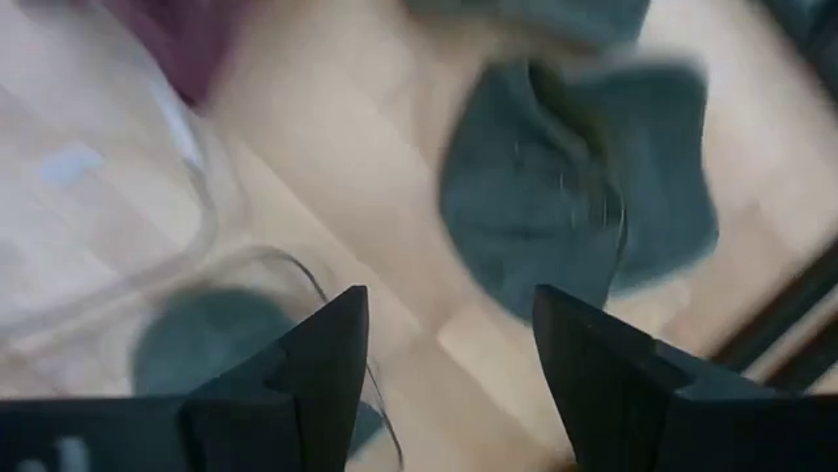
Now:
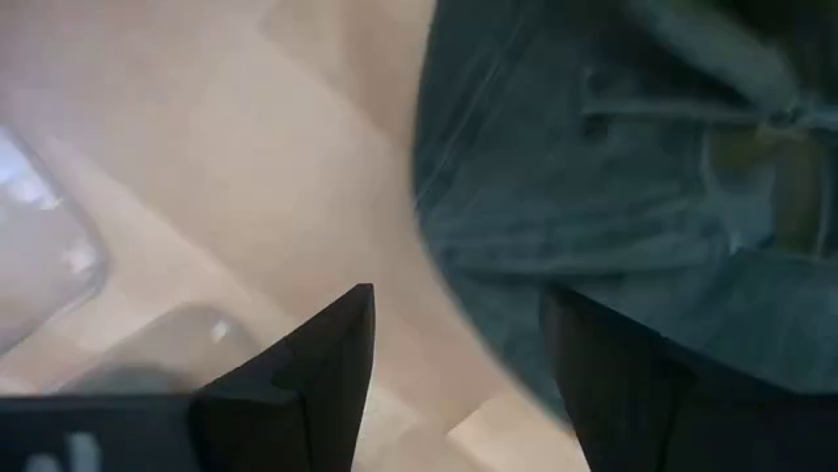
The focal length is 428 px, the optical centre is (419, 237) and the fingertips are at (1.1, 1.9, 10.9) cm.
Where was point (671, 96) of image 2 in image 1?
[550, 158]
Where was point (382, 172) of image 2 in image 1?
[422, 181]
